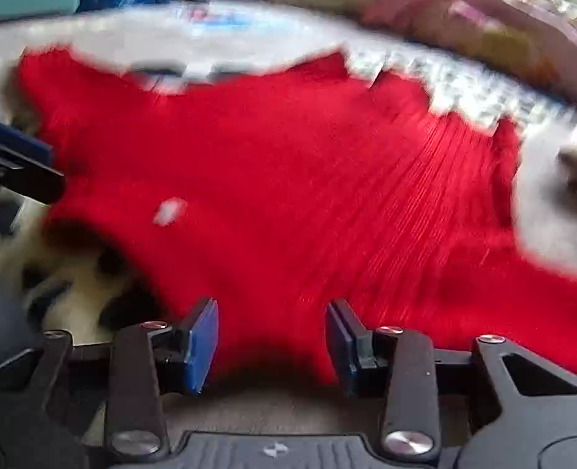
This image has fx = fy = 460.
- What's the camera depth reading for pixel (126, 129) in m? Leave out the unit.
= 0.287
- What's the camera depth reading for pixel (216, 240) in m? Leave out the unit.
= 0.213
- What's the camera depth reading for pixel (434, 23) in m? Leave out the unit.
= 0.860
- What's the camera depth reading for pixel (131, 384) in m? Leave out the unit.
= 0.074
